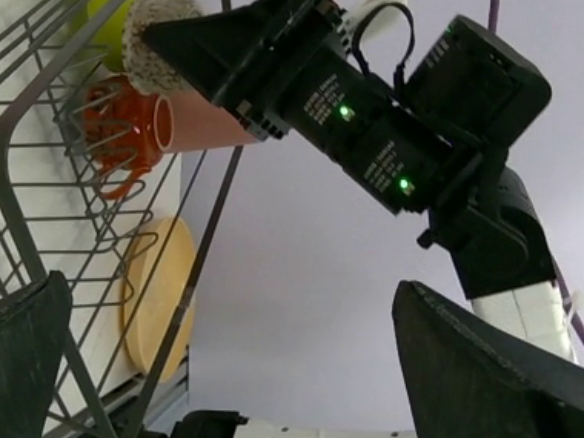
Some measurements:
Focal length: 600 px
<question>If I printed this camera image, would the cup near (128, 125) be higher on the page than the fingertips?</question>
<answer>Yes</answer>
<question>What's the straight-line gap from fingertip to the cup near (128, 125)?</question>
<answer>Around 36.9 centimetres</answer>
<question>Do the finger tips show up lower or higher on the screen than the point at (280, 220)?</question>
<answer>Lower</answer>
